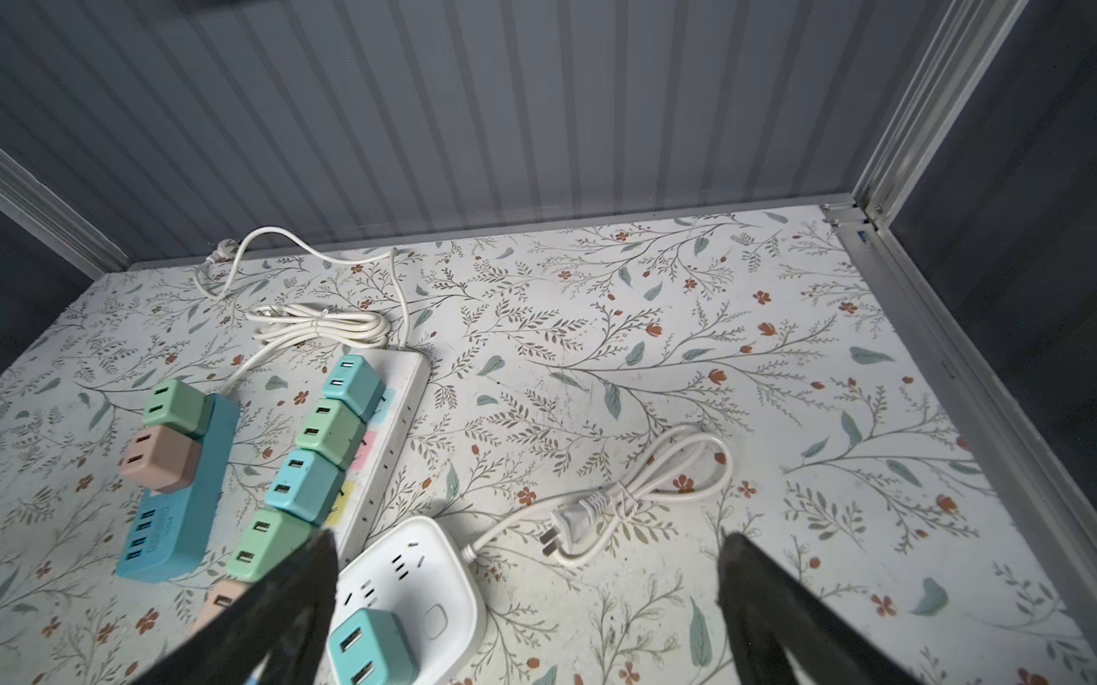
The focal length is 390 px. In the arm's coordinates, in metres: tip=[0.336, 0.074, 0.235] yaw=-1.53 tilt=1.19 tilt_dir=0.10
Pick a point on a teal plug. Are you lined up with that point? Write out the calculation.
Teal plug: at (303, 491)
Where the gripper would land if lowered straight down: (576, 641)
Error right in the picture ≈ -0.190 m
Error up in the picture ≈ 0.084 m
Picture right, in the arm's axes = (cos(yaw), sin(yaw)) = (cos(-1.53), sin(-1.53)) = (0.041, -0.999)
Picture up, in the arm's axes = (-sin(yaw), cos(yaw)) = (0.999, 0.041)
Move = error right × picture right + error up × picture up = -0.190 × (0.041, -0.999) + 0.084 × (0.999, 0.041) = (0.076, 0.193) m
Goal = tip + move = (0.336, 0.074) + (0.076, 0.193) = (0.412, 0.267) m
Distance to move = √(0.076² + 0.193²) = 0.207 m
Lined up (within 0.02 m)? 0.207 ≥ 0.02, so no
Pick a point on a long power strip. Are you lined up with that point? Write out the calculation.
Long power strip: at (401, 367)
Where the gripper would land if lowered straight down: (576, 641)
Error right in the picture ≈ -0.154 m
Error up in the picture ≈ 0.210 m
Picture right, in the arm's axes = (cos(yaw), sin(yaw)) = (cos(-1.53), sin(-1.53)) = (0.041, -0.999)
Picture up, in the arm's axes = (-sin(yaw), cos(yaw)) = (0.999, 0.041)
Move = error right × picture right + error up × picture up = -0.154 × (0.041, -0.999) + 0.210 × (0.999, 0.041) = (0.203, 0.162) m
Goal = tip + move = (0.336, 0.074) + (0.203, 0.162) = (0.539, 0.236) m
Distance to move = √(0.203² + 0.162²) = 0.260 m
Lined up (within 0.02 m)? 0.260 ≥ 0.02, so no
